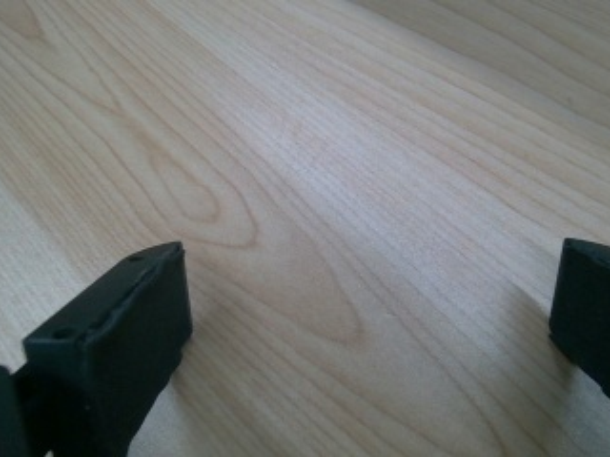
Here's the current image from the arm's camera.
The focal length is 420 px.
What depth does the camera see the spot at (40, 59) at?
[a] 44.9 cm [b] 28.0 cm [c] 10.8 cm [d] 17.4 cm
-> [d] 17.4 cm
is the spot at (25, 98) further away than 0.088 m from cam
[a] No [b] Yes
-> [b] Yes
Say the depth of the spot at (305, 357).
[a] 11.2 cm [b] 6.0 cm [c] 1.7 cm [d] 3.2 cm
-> [a] 11.2 cm
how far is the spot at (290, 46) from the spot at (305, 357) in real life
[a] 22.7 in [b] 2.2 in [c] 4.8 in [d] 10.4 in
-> [c] 4.8 in
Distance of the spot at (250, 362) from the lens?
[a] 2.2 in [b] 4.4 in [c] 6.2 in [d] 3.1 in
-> [b] 4.4 in
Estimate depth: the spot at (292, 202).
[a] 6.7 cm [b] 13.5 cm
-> [b] 13.5 cm
